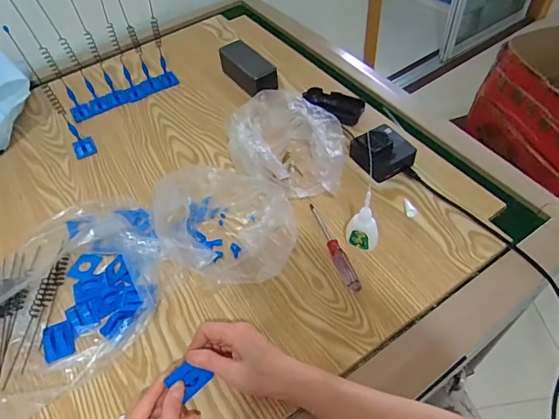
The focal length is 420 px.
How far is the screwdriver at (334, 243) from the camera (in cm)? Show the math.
Opposite edges: (310, 202), (356, 291)
Actual span across the view ≈ 13.5 cm
Span in pixels = √((356 − 310)² + (291 − 202)²) = 100 px
Distance from the camera = focal length × actual span ÷ span in pixels = 420 × 13.5 ÷ 100 = 56.7 cm
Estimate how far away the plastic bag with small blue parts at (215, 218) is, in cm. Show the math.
Opposite edges: (154, 224), (296, 224)
Actual span across the view ≈ 19.3 cm
Span in pixels = 296 − 154 = 142 px
Distance from the camera = focal length × actual span ÷ span in pixels = 420 × 19.3 ÷ 142 = 57.1 cm
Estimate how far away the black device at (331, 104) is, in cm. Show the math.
Opposite edges: (302, 93), (362, 113)
Actual span across the view ≈ 11.1 cm
Span in pixels = √((362 − 302)² + (113 − 93)²) = 63 px
Distance from the camera = focal length × actual span ÷ span in pixels = 420 × 11.1 ÷ 63 = 74.0 cm
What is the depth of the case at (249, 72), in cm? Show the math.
Opposite edges: (224, 45), (276, 89)
Actual span across the view ≈ 12.7 cm
Span in pixels = √((276 − 224)² + (89 − 45)²) = 68 px
Distance from the camera = focal length × actual span ÷ span in pixels = 420 × 12.7 ÷ 68 = 78.4 cm
